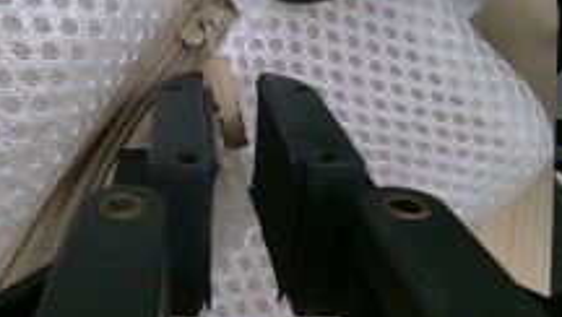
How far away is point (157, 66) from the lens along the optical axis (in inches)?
4.46

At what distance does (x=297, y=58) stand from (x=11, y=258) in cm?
7.4

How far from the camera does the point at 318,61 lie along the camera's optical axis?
0.131 metres

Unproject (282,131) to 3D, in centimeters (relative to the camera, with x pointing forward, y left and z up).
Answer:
(8.1, 0.0, 0.4)

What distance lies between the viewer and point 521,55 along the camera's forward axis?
230mm

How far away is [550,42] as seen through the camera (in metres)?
0.245

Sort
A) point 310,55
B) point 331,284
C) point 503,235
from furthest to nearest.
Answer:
point 503,235 > point 310,55 > point 331,284

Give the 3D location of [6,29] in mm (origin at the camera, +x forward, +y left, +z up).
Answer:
(95, 50, 23)

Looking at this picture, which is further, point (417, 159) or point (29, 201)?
point (417, 159)

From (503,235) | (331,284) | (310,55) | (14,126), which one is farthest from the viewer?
(503,235)

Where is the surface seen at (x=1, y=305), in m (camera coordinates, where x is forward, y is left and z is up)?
(0.055, 0.028, -0.015)

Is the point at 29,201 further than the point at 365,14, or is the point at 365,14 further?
the point at 365,14

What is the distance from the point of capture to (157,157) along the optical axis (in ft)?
0.239

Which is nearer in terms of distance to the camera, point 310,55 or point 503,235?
point 310,55

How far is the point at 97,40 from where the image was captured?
104 mm

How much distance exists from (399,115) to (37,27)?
0.086 meters

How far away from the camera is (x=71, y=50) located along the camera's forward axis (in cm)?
10.2

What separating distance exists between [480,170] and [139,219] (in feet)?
0.370

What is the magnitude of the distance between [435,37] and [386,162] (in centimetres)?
3.3

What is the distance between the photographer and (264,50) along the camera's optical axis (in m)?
0.123

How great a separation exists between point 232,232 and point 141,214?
0.055 metres

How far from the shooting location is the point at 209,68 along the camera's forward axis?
11.2 cm

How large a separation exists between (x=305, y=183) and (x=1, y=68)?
0.203 ft
